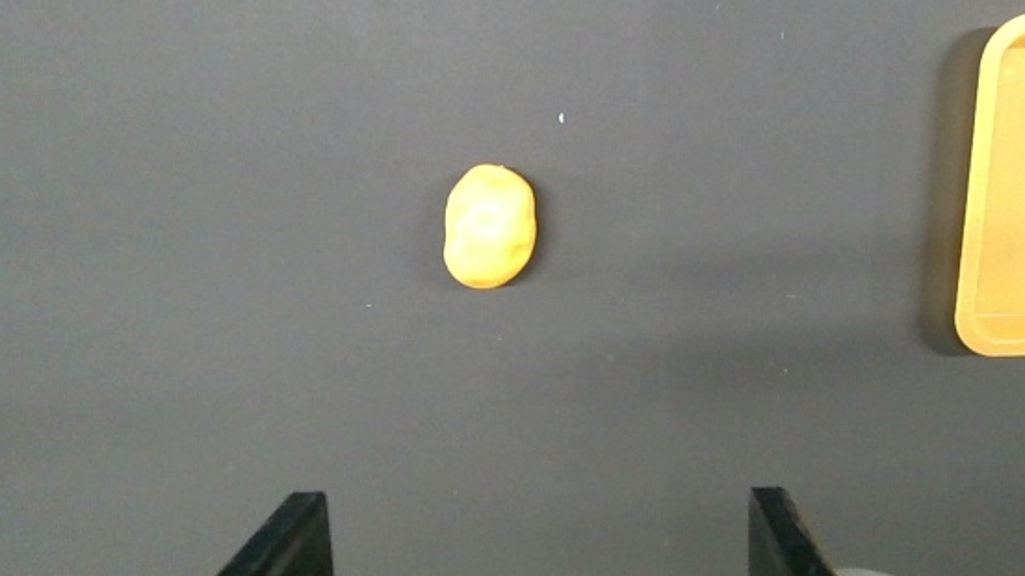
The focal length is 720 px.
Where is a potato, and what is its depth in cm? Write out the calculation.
Position in the image: (489, 225)
Edge pixels: (490, 164), (490, 288)
Apparent size = 288 - 164 = 124 px
Actual size: about 9.3 cm
Distance = focal length * actual size / apparent size = 720 * 9.3 / 124 = 54.0 cm
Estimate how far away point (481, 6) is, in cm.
53.6
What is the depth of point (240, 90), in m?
0.548
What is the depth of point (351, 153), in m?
0.561
